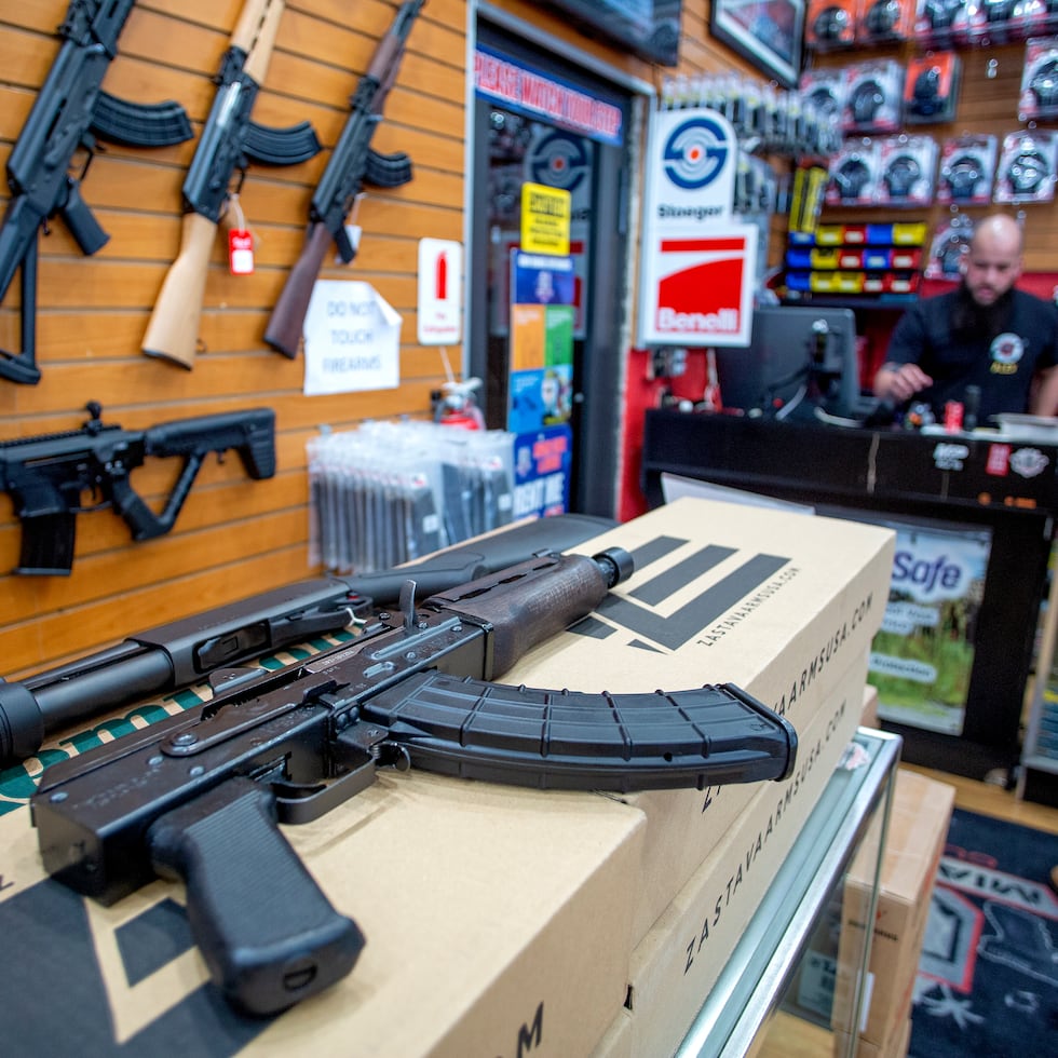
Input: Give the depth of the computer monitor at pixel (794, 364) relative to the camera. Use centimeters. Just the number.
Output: 369.9
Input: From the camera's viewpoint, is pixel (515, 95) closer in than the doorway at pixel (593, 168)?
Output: Yes.
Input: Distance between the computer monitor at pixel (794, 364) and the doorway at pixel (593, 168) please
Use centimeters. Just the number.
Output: 84.4
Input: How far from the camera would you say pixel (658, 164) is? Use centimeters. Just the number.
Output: 373.8
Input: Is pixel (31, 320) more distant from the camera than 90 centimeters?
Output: Yes.
